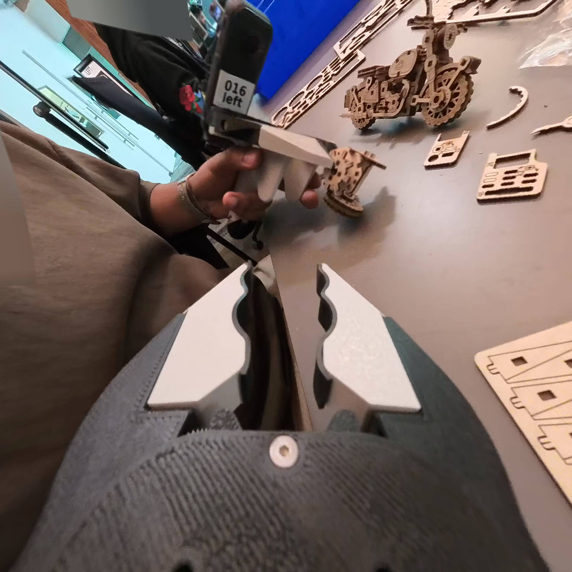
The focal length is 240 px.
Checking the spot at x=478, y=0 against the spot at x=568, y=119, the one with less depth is the spot at x=568, y=119.
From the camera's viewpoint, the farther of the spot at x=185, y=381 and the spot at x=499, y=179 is the spot at x=499, y=179.
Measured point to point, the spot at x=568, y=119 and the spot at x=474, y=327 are 13.6cm apart.
